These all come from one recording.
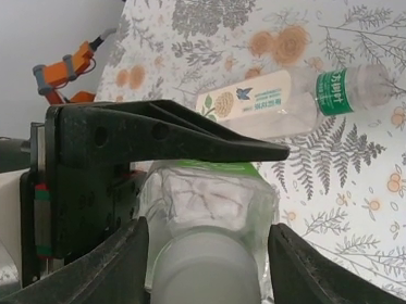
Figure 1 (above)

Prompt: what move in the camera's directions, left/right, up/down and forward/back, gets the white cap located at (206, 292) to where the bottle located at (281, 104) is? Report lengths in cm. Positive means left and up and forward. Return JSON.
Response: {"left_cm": -6.6, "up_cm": 9.8, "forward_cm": 27.8}

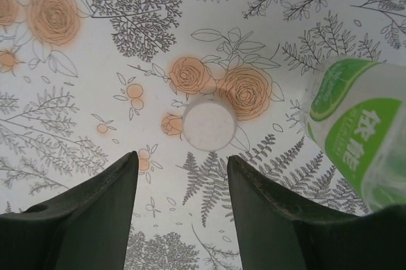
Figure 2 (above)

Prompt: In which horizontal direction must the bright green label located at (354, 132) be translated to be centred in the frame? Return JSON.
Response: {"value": "left"}

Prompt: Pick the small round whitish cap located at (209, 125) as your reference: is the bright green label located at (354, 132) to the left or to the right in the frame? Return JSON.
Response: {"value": "right"}

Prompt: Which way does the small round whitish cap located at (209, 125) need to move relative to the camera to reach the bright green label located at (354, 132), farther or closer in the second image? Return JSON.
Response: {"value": "closer"}

